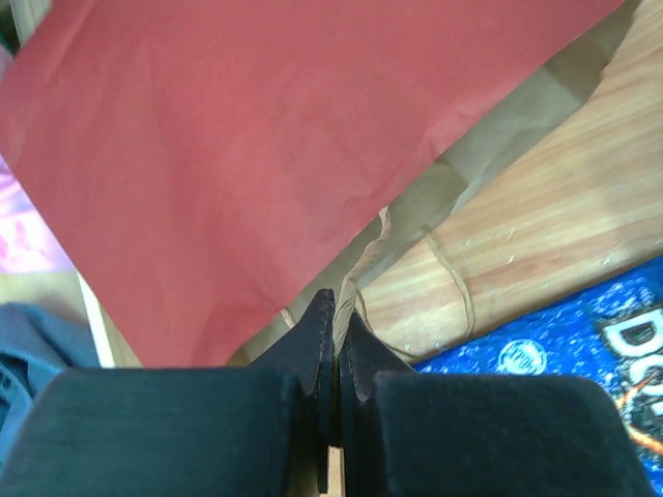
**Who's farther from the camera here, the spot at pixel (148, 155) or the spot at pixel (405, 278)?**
spot at pixel (405, 278)

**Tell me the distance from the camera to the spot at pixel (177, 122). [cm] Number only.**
22.0

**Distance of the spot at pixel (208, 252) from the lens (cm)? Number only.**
22.4

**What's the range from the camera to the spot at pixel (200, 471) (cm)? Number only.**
3.0

